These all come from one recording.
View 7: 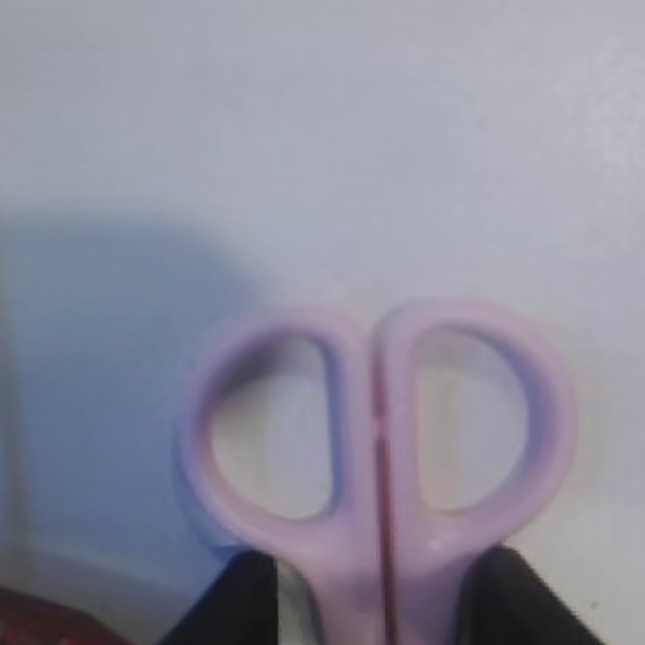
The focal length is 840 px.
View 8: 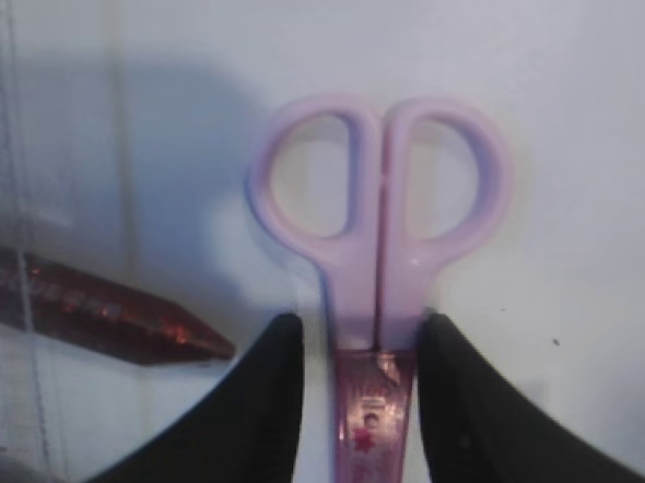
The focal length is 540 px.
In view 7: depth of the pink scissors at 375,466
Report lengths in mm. 109 mm
